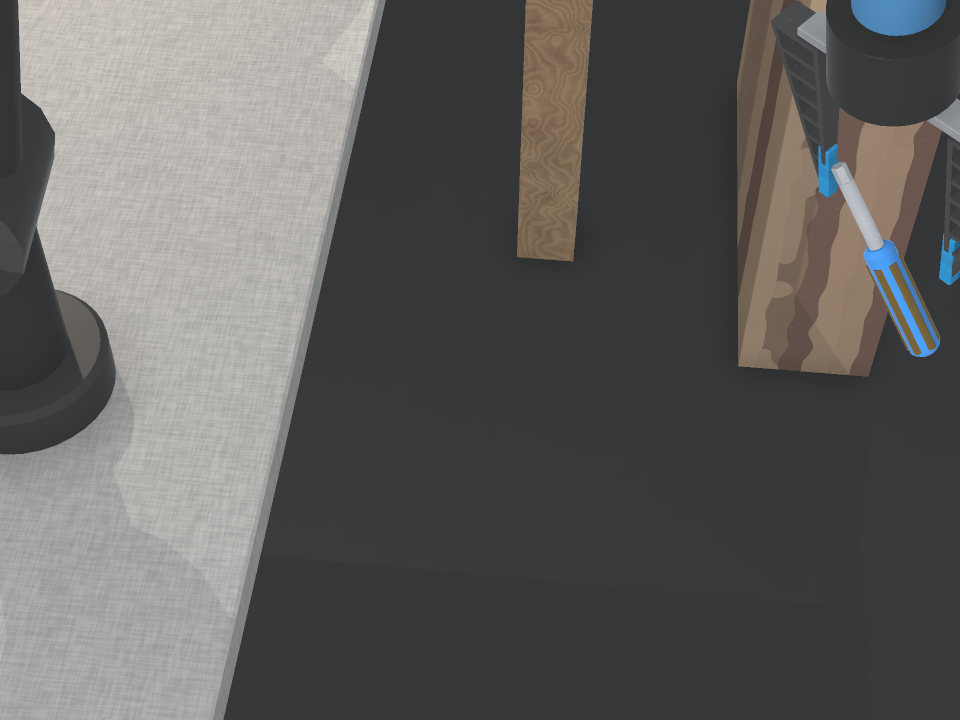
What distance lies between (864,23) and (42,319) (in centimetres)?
47.7

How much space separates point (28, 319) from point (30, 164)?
98mm

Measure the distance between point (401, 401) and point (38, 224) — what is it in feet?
3.330

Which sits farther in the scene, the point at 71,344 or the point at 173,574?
the point at 71,344

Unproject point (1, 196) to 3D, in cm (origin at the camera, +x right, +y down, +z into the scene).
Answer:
(-24.2, -8.3, 81.0)

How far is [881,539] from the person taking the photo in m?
1.917

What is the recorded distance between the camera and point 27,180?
32.84 inches

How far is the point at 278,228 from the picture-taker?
1.062 m

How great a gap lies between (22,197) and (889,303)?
18.65 inches

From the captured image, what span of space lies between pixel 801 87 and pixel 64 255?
0.492m

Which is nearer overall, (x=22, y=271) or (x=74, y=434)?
(x=22, y=271)

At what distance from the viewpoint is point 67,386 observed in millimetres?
928

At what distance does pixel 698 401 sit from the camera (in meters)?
2.053

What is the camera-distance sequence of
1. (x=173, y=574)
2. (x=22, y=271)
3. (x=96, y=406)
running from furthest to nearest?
1. (x=96, y=406)
2. (x=173, y=574)
3. (x=22, y=271)

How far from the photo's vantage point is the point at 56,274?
1034 millimetres

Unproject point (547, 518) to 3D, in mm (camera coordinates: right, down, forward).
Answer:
(81, 191, 1934)

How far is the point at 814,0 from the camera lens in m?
1.642

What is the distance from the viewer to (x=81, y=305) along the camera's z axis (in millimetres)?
969

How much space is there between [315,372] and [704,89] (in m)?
0.795

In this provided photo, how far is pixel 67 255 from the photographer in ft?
3.428

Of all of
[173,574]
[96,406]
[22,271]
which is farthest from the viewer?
[96,406]

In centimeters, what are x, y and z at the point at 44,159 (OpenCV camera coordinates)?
(-23.3, -10.7, 85.8)
